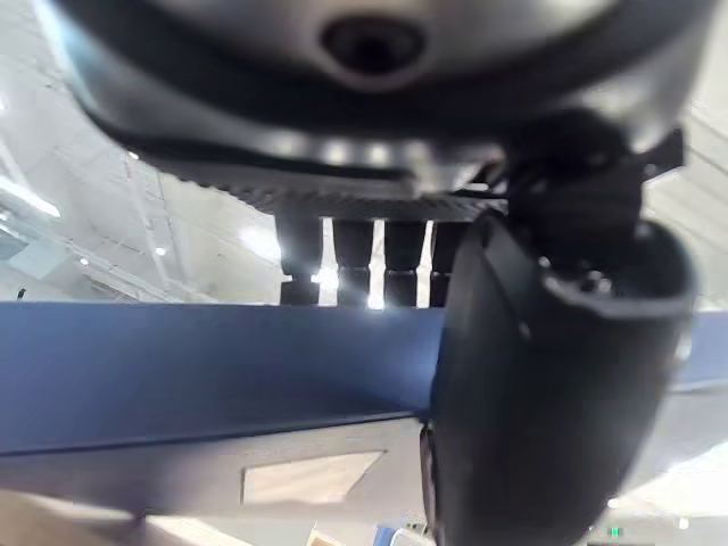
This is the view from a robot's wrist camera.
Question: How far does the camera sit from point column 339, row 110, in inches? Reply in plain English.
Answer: The range from the camera to point column 339, row 110 is 1.9 inches.

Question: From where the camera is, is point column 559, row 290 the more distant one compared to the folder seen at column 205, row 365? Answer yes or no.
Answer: no

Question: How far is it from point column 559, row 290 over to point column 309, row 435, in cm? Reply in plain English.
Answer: The segment joining point column 559, row 290 and point column 309, row 435 has a length of 6.4 centimeters.

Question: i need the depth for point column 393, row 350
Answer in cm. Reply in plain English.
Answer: The estimated depth of point column 393, row 350 from the camera is 9.7 centimeters.

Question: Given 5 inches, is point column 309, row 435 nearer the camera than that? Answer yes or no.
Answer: yes

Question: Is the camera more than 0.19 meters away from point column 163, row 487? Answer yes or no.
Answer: no

